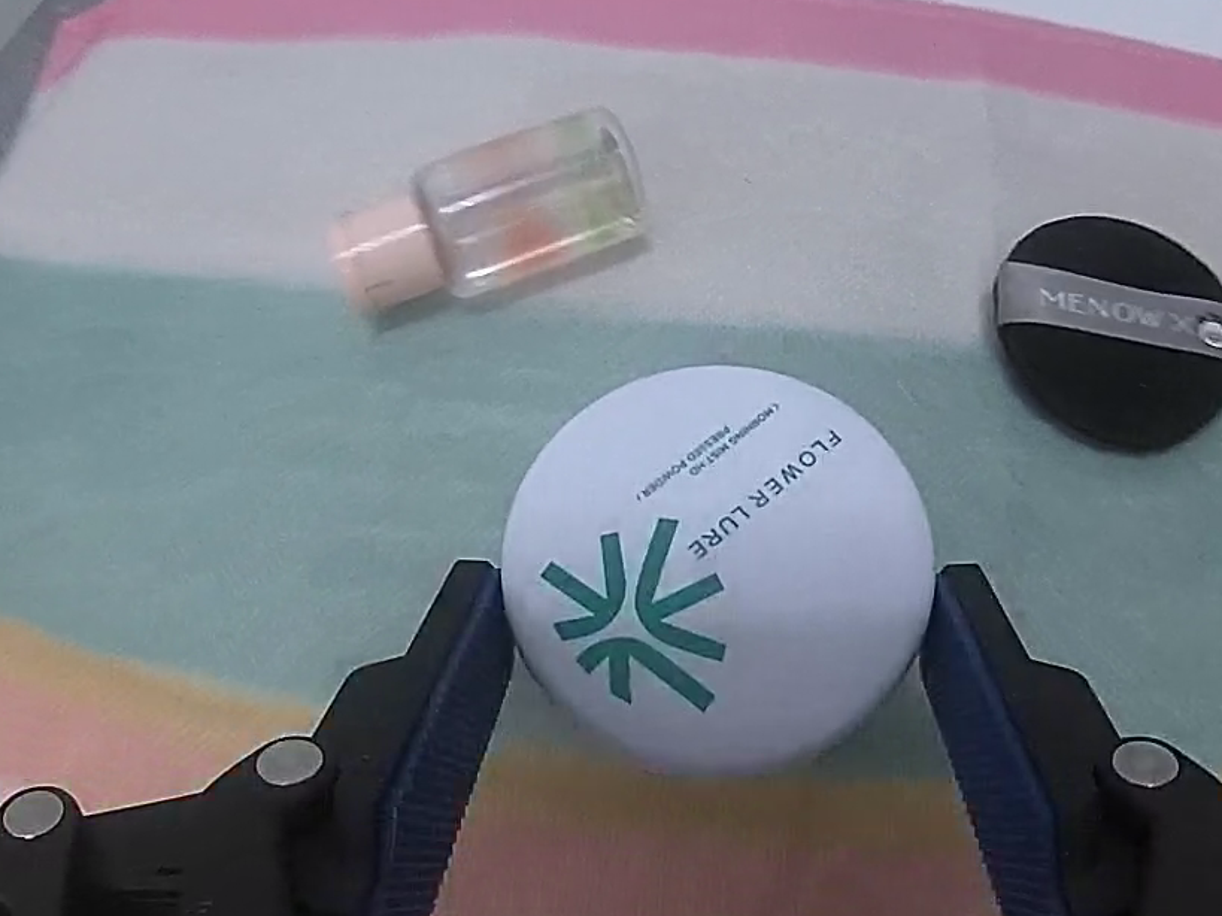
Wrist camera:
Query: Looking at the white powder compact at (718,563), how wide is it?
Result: I'd put it at 5.3 centimetres.
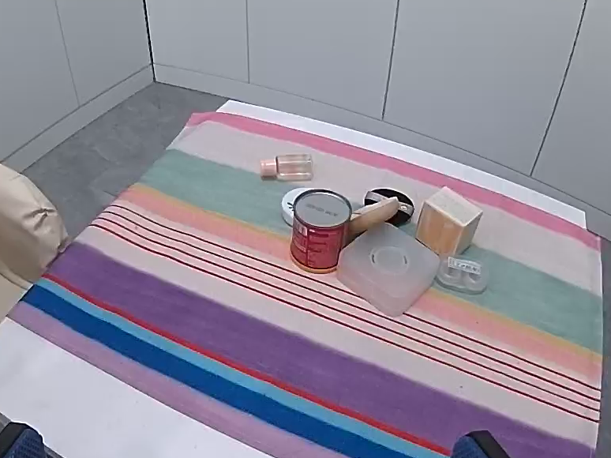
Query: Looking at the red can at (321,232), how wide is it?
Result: I'd put it at 5.1 centimetres.
